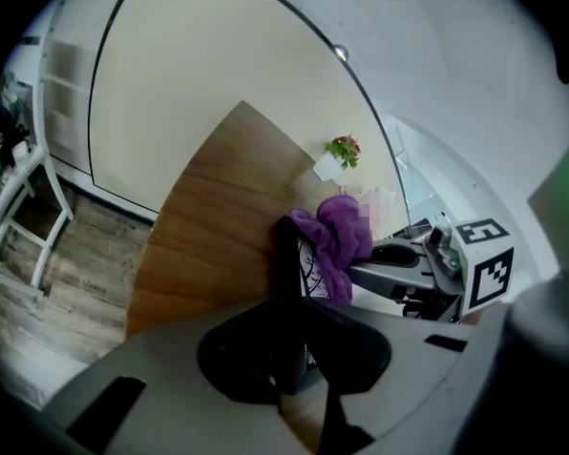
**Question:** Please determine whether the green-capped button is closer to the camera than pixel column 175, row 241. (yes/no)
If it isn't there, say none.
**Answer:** none

**Question:** Looking at this photo, is the cloth or pixel column 195, row 301 farther from where the picture was taken? If it isn't there, say none.
**Answer:** the cloth

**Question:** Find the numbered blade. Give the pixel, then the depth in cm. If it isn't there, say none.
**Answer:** none

